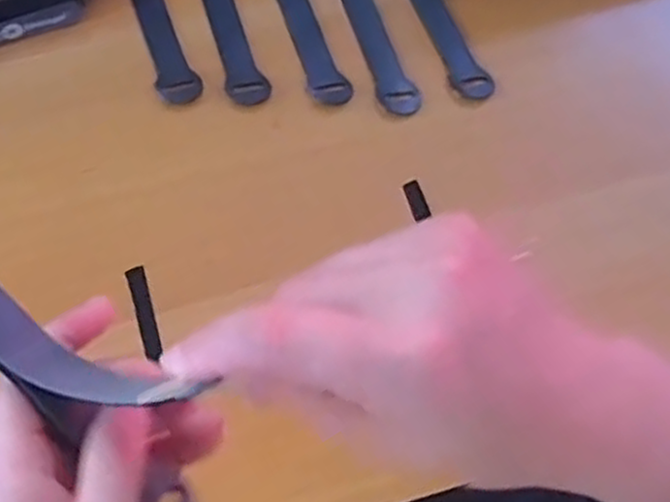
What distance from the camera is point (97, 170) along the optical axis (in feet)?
1.38

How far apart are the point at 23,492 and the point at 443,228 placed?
157 mm

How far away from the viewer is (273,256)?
1.398 ft

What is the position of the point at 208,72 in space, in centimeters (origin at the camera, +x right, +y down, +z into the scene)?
(-7.6, -10.9, 45.5)

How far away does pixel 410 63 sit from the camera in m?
0.48

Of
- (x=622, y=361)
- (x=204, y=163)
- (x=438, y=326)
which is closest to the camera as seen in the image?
(x=438, y=326)

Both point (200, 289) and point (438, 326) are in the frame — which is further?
point (200, 289)

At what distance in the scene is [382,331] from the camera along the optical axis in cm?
20.4

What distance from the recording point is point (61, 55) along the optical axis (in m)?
0.45

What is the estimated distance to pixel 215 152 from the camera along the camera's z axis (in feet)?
1.44

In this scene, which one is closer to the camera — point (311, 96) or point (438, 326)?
point (438, 326)

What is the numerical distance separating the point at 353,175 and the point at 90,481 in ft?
0.83

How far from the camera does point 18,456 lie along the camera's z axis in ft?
0.81

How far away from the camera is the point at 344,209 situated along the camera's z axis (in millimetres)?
444

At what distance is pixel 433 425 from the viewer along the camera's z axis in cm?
21.2

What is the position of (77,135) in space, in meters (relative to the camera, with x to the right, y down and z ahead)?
(-0.149, -0.067, 0.428)

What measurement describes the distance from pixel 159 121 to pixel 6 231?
10.8cm

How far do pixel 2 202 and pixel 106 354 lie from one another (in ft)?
0.34

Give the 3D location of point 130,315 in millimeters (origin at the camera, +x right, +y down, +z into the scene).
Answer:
(-107, 34, 395)

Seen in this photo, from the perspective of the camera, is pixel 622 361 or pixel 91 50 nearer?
pixel 622 361

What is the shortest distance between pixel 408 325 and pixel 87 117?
0.30m

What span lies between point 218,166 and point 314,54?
9.7cm

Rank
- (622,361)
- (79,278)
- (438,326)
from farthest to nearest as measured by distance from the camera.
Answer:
(79,278) > (622,361) > (438,326)
